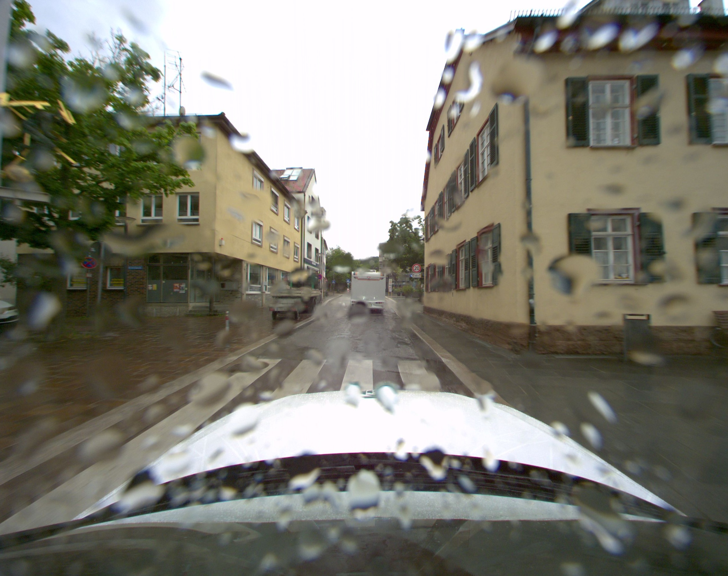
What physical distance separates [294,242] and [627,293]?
26131mm

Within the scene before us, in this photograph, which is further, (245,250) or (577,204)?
(245,250)

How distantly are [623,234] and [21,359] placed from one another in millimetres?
12709

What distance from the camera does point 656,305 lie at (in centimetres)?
598

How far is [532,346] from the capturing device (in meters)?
5.86

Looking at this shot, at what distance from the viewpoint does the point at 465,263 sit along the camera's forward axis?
9380 millimetres

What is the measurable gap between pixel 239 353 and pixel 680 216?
1083 centimetres

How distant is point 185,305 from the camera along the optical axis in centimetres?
1477

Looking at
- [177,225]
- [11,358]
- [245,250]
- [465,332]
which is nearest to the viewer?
[11,358]

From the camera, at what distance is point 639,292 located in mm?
6005

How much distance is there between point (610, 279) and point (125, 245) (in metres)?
20.0

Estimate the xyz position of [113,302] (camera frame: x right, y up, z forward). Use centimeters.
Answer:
(-1385, -87, 1478)

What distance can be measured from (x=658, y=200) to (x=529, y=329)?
414 cm

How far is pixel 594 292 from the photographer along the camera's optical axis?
238 inches

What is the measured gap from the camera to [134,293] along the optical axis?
48.3 ft

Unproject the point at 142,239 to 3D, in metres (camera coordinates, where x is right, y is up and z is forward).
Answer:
(-12.20, 2.51, 14.69)

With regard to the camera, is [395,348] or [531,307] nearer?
[531,307]

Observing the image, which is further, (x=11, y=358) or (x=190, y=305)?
(x=190, y=305)

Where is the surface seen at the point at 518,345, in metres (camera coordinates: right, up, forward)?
(3.26, -1.27, 5.96)

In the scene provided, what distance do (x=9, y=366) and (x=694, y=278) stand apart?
13.8 metres

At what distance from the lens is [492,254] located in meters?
7.22

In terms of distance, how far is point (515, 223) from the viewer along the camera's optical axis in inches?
244

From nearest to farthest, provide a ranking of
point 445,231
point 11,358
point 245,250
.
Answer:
point 11,358, point 445,231, point 245,250
